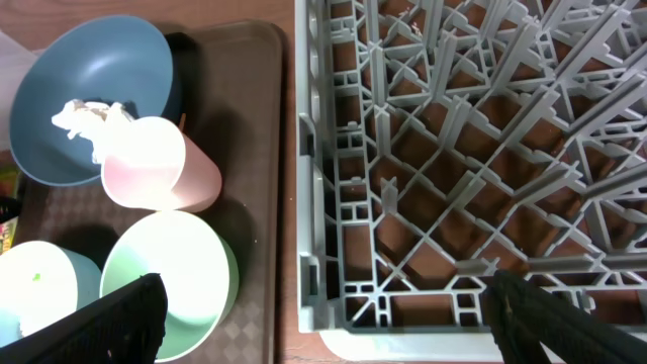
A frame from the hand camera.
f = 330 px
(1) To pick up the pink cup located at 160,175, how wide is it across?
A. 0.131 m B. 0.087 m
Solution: B
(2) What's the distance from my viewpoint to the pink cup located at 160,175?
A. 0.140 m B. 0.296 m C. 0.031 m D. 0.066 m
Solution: B
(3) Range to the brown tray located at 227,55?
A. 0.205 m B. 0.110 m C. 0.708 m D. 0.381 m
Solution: D
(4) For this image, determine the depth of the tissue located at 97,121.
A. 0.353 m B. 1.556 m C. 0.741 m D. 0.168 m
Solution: A
